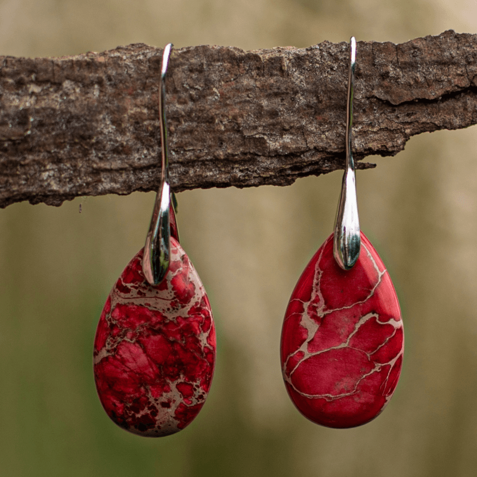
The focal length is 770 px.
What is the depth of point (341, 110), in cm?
11.1
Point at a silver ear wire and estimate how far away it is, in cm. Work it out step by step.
Location: (162, 202)
Edge pixels: (155, 284), (169, 43)
Size in pixels = √((169 − 155)² + (284 − 43)²) = 241 px
Actual size ≈ 3.4 cm
Depth = focal length × actual size ÷ size in pixels = 770 × 3.4 ÷ 241 = 10.9 cm
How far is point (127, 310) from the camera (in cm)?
11.0
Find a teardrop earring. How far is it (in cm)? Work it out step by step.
Location: (156, 327)
Edge pixels: (150, 434), (171, 46)
Size in pixels = √((171 − 150)² + (434 − 46)²) = 389 px
Actual size ≈ 5.6 cm
Depth = focal length × actual size ÷ size in pixels = 770 × 5.6 ÷ 389 = 11.1 cm
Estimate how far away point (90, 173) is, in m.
0.11
